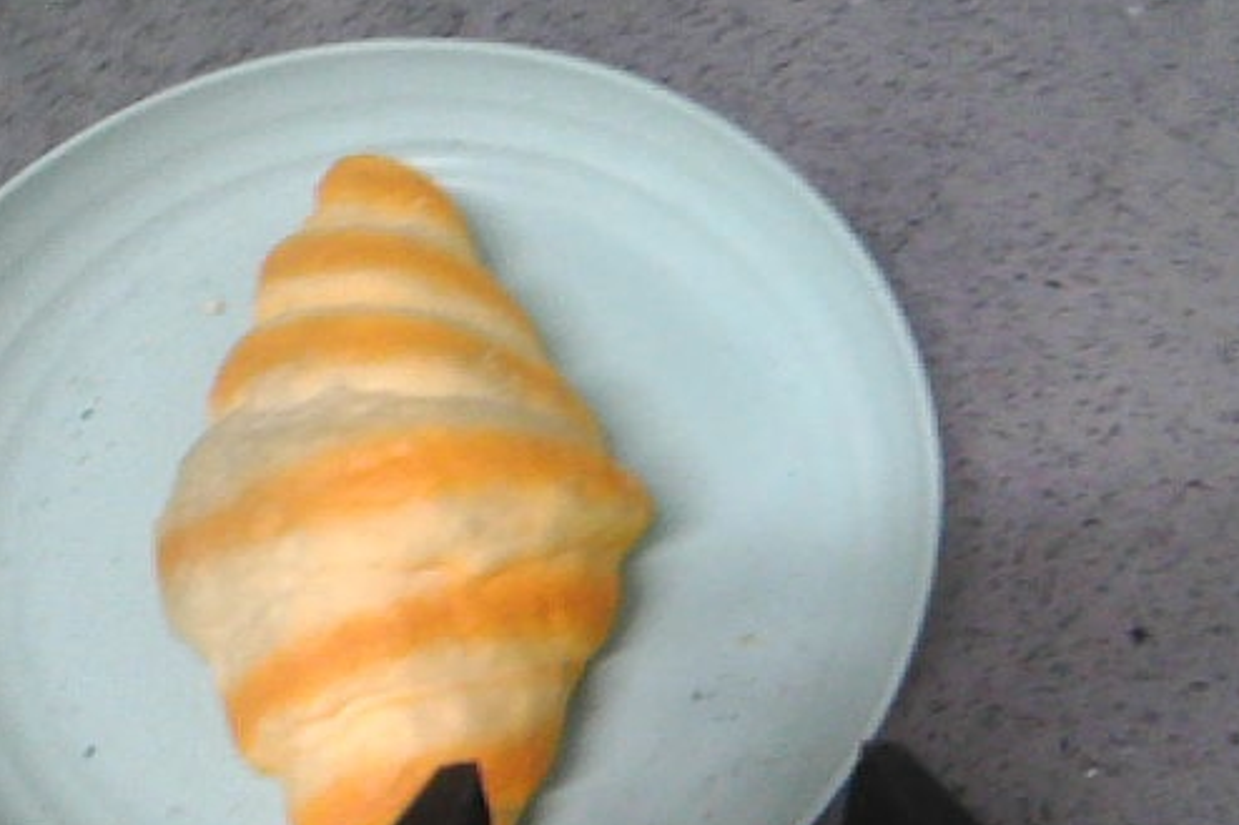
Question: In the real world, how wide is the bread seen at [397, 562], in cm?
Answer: 7.9 cm

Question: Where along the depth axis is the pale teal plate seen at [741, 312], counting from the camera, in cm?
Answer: 26.5 cm

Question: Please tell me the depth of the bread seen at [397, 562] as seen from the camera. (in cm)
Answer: 19.5 cm

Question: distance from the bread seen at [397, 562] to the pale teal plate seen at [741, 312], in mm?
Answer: 105 mm

